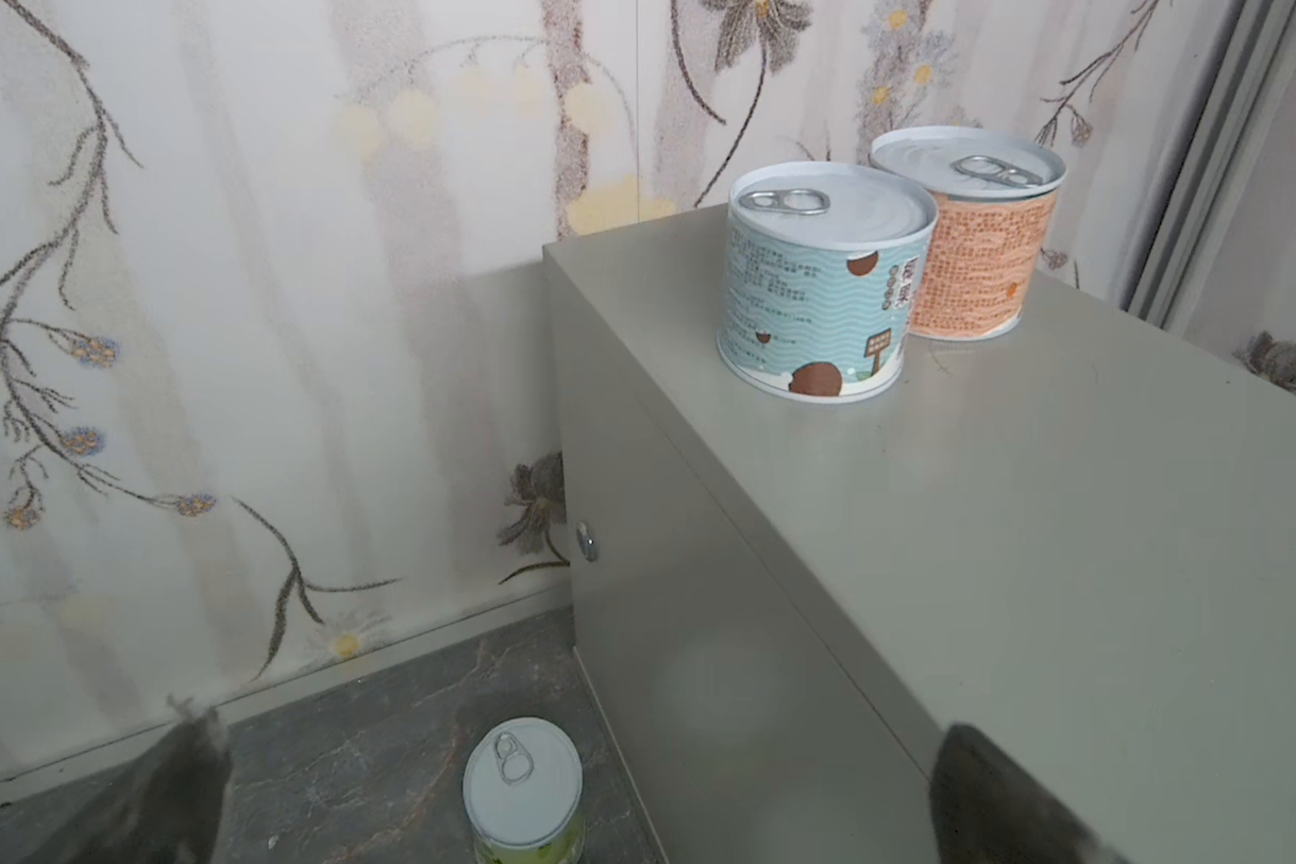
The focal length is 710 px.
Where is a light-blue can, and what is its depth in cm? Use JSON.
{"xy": [822, 286], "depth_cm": 24.8}
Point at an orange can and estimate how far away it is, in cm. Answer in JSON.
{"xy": [975, 253], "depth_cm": 28.2}
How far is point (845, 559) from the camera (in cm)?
21.1
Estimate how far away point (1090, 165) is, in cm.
69.6
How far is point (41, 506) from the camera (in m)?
0.47
